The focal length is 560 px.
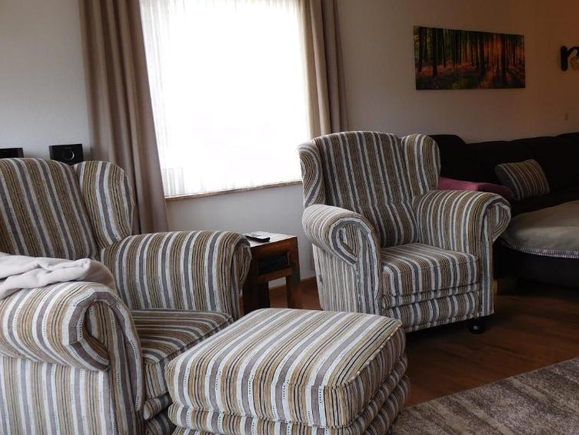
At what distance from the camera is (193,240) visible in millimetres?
2115

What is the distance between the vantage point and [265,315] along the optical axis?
179 cm

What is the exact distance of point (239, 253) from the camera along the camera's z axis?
2.11m

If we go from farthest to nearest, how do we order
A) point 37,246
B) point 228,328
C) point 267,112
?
point 267,112, point 37,246, point 228,328

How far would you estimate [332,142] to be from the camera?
2.96 m

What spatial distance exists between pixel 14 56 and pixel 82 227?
1.14 metres

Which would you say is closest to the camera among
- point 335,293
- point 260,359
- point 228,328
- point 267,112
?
point 260,359

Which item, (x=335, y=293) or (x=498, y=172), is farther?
(x=498, y=172)

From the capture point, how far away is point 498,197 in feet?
8.71

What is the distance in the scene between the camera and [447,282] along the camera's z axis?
2.52 m

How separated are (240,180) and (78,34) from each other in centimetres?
124

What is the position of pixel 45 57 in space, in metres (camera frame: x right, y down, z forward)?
(-1.23, -0.81, 2.89)

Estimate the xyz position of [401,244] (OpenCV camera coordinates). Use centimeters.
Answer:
(59, 14, 294)

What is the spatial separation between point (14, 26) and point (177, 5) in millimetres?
896

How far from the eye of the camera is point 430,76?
14.7 feet

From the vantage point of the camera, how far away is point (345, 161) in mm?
2967

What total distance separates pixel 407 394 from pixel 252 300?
1.14m

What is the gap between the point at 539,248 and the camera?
297 cm

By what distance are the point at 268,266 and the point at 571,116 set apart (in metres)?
4.47

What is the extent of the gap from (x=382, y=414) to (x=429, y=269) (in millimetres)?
1057

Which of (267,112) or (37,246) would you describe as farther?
(267,112)

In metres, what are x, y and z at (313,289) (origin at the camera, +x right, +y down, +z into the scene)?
(0.17, 0.48, 3.77)

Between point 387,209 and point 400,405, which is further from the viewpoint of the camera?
point 387,209
